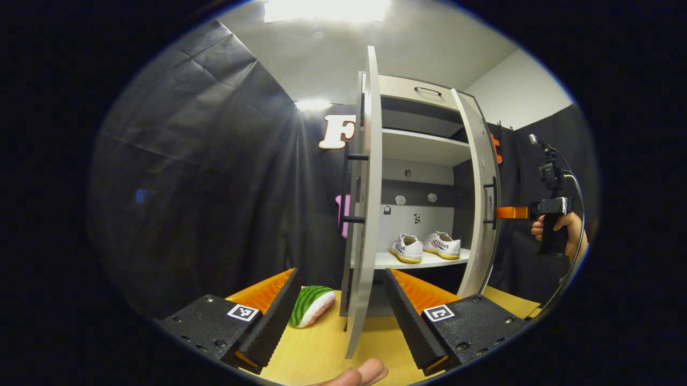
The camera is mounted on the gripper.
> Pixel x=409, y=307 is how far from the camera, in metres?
That's 0.077 metres.
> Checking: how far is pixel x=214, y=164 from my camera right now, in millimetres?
I'd say 464 millimetres.
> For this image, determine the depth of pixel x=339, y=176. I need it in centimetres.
103.2 centimetres from the camera.
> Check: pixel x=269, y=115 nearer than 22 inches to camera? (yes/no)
no
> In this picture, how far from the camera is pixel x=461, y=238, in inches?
Somewhere near 23.1 inches.
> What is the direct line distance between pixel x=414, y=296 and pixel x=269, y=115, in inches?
Around 38.5 inches.
